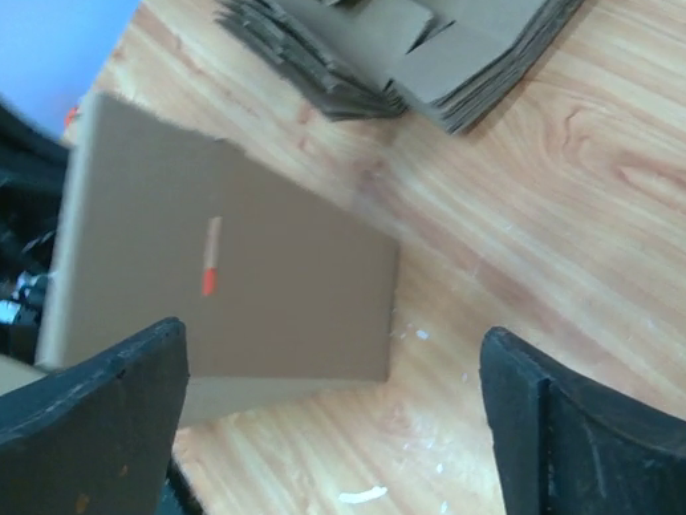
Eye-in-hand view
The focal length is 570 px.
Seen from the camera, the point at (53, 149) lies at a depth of 30cm.
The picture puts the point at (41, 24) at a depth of 66cm.
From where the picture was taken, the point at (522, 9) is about 33cm away.
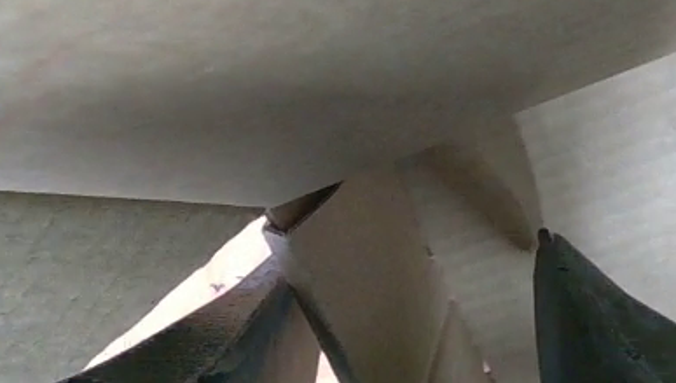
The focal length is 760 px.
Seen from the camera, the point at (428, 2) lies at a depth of 10cm.
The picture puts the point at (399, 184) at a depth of 15cm.
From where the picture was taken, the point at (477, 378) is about 16cm away.
